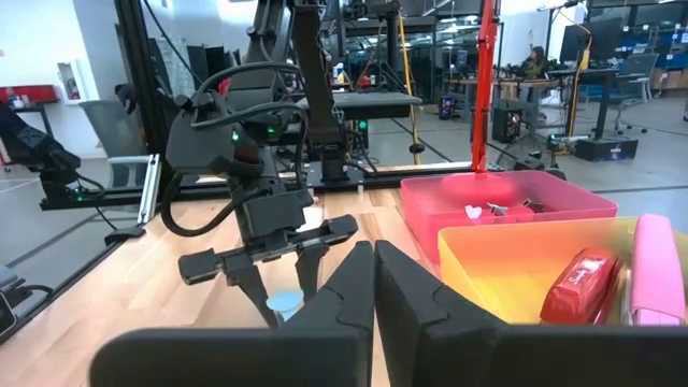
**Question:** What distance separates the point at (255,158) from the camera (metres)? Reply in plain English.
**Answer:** Relative to the camera, the point at (255,158) sits at a depth of 0.346 m.

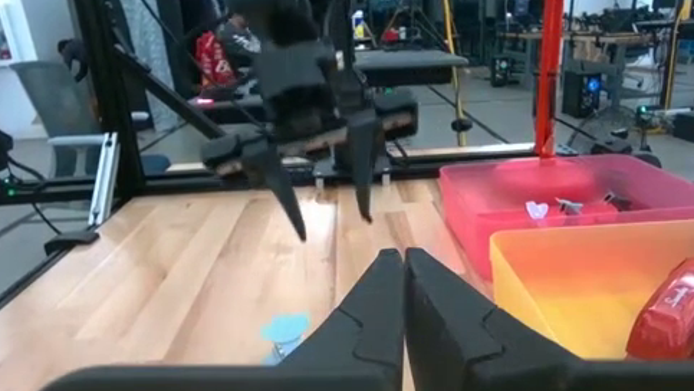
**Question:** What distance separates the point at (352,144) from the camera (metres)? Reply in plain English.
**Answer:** Relative to the camera, the point at (352,144) sits at a depth of 0.371 m.

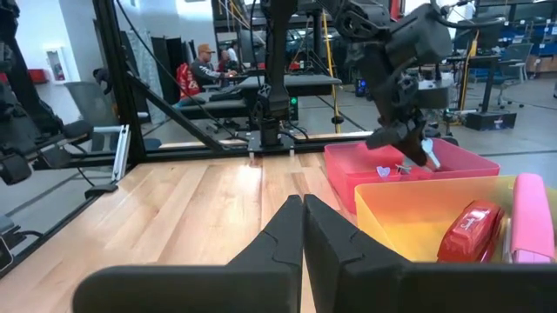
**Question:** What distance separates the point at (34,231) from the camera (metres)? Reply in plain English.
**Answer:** Relative to the camera, the point at (34,231) sits at a depth of 0.439 m.

